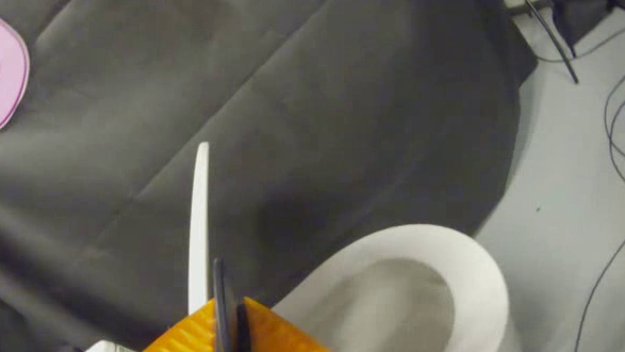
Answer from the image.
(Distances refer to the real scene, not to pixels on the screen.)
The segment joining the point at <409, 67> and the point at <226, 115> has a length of 31.1 cm.
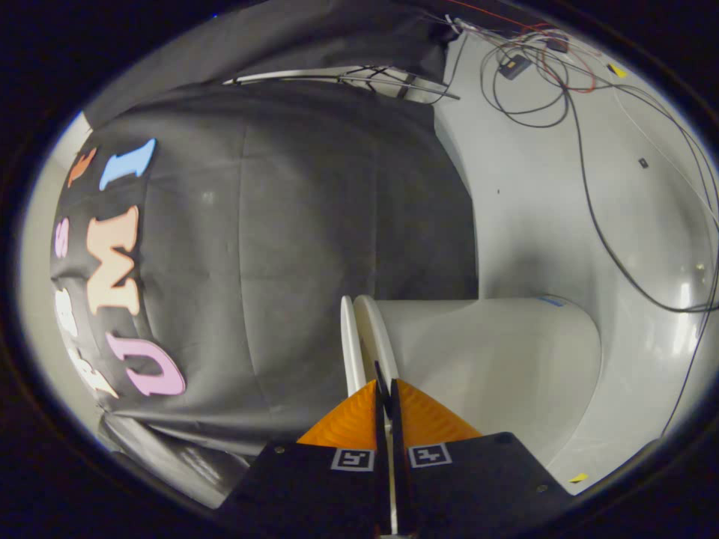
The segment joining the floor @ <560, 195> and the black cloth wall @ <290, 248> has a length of 50.6 cm.
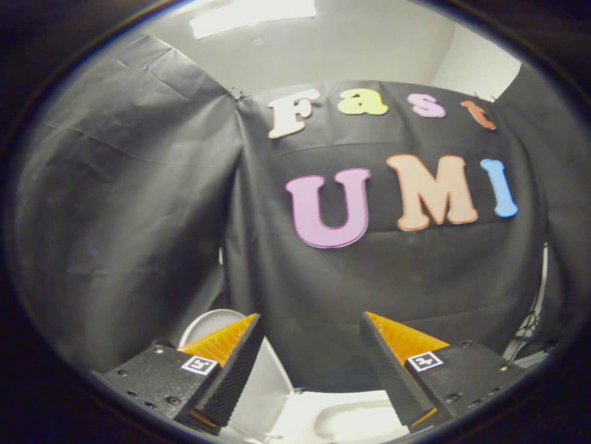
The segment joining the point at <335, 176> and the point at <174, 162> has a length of 55.0 cm.
